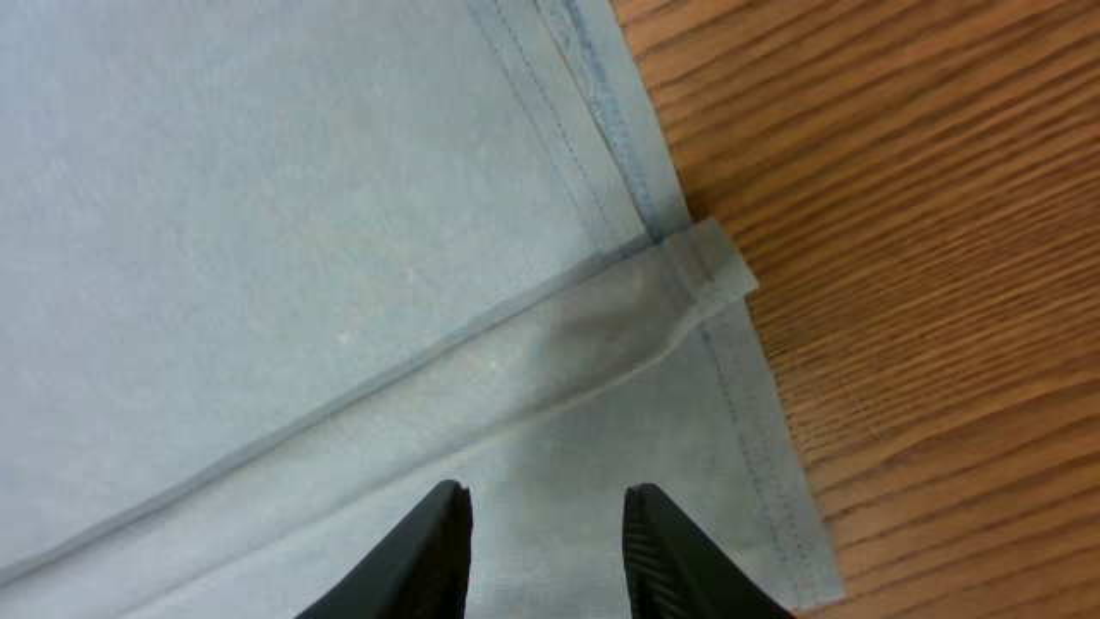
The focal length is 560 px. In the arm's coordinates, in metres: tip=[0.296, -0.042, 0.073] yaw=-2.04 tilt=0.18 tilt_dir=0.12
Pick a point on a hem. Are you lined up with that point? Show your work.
Hem: at (714, 274)
Going straight down, the gripper lands at: (573, 348)
Error right in the picture ≈ 0.040 m
Error up in the picture ≈ 0.025 m
Picture right, in the arm's axes = (cos(yaw), sin(yaw)) = (cos(-2.04), sin(-2.04)) = (-0.452, -0.892)
Picture up, in the arm's axes = (-sin(yaw), cos(yaw)) = (0.892, -0.452)
Move = error right * picture right + error up * picture up = 0.040 * (-0.452, -0.892) + 0.025 * (0.892, -0.452) = (0.004, -0.047) m
Target = tip + move = (0.296, -0.042) + (0.004, -0.047) = (0.300, -0.089) m
Length of the move = sqrt(0.004^2 + (-0.047)^2) = 0.047 m
Lined up (within 0.02 m)? 0.047 >= 0.02, so no
